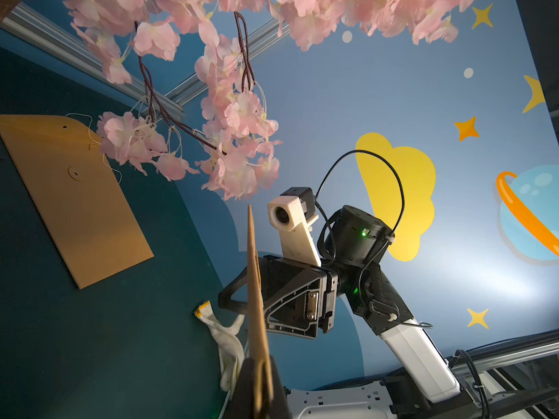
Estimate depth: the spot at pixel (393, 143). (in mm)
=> approx. 677 mm
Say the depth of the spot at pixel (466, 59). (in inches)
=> approx. 25.5 in
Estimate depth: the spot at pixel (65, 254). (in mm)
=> approx. 293 mm
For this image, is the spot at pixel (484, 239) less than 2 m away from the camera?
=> yes
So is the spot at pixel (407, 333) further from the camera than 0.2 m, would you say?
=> yes
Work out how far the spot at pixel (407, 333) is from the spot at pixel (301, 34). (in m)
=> approx. 0.380 m
